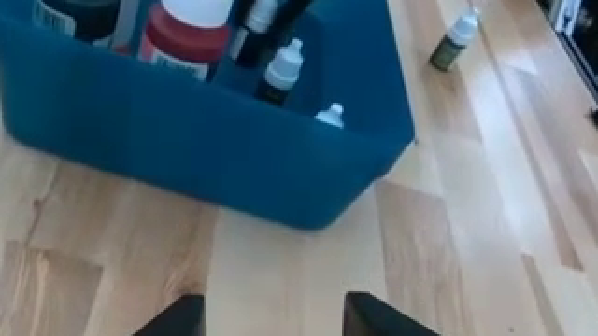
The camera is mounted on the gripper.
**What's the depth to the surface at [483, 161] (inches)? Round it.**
Approximately 17 inches.

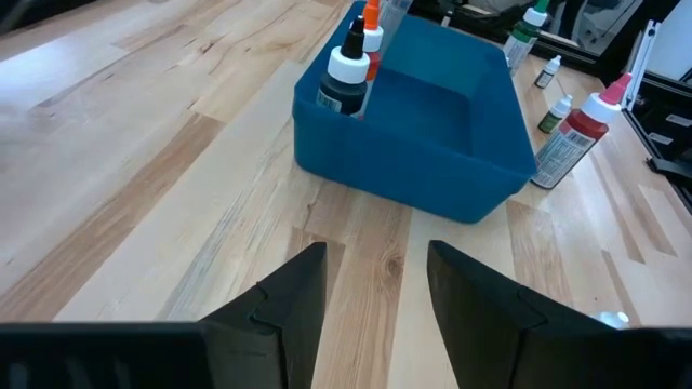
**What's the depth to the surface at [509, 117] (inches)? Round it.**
Approximately 13 inches.

